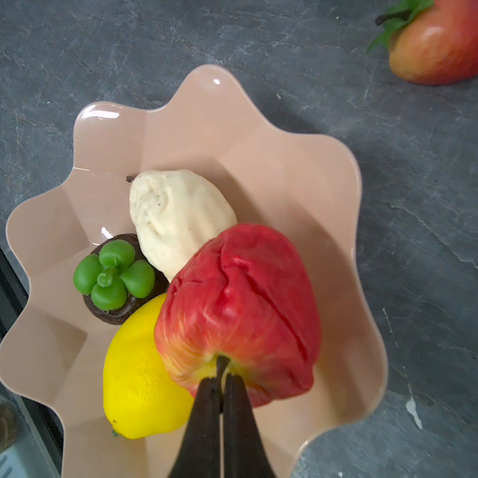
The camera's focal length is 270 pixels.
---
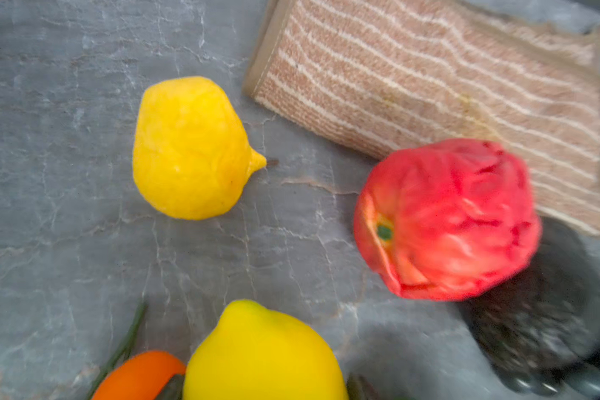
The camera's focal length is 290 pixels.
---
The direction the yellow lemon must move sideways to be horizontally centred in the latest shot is right.
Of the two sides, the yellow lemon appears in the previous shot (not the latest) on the left.
